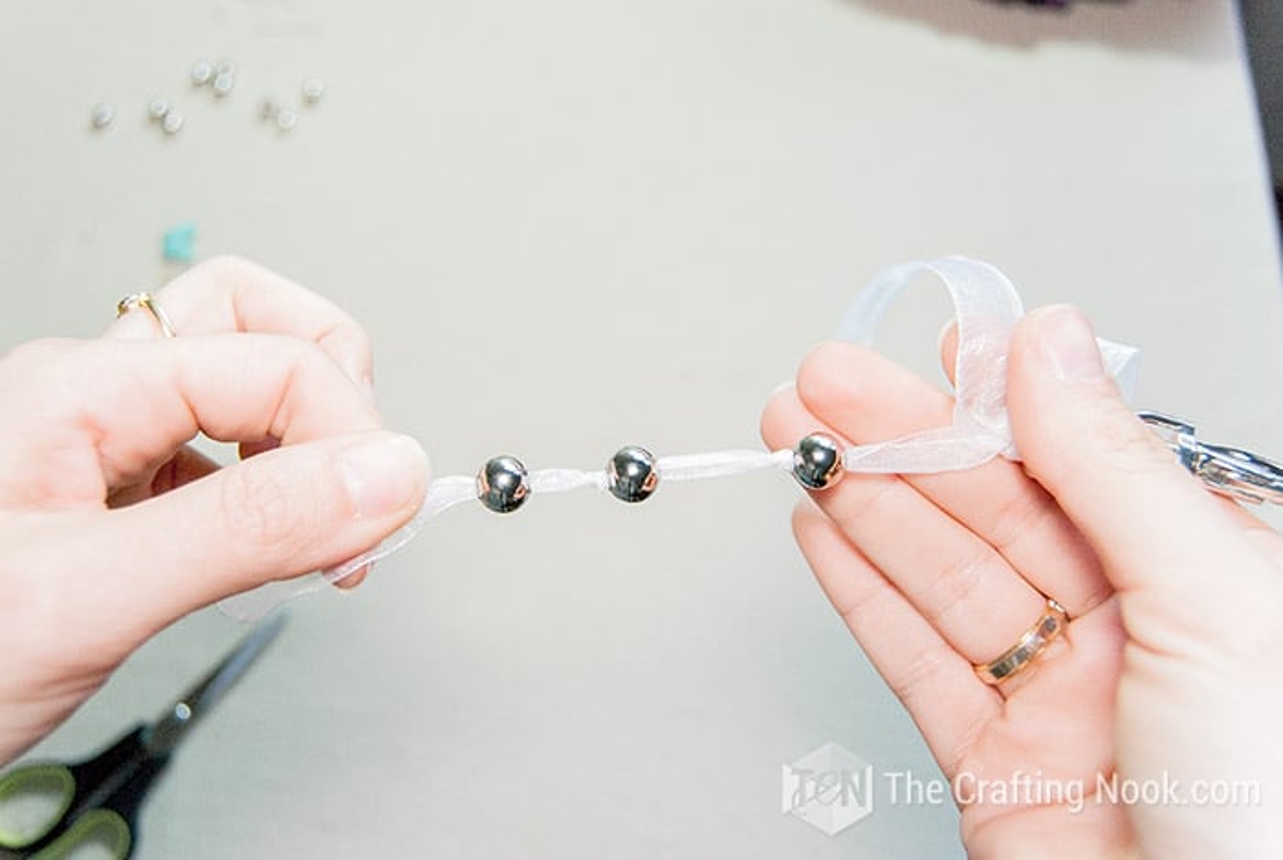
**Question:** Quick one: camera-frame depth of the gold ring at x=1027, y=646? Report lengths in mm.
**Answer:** It's roughly 299 millimeters from the lens.

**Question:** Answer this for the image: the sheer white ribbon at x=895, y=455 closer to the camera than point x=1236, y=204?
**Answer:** Yes.

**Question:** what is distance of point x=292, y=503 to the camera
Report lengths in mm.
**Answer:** Roughly 260 millimeters from the viewpoint.

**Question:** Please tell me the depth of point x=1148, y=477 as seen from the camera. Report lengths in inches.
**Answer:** Point x=1148, y=477 sits about 10 inches away.

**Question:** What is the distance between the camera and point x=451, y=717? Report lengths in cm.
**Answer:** Its depth is about 32 centimeters.

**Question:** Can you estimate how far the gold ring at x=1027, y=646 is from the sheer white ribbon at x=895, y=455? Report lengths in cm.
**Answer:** Estimated: 4 centimeters.

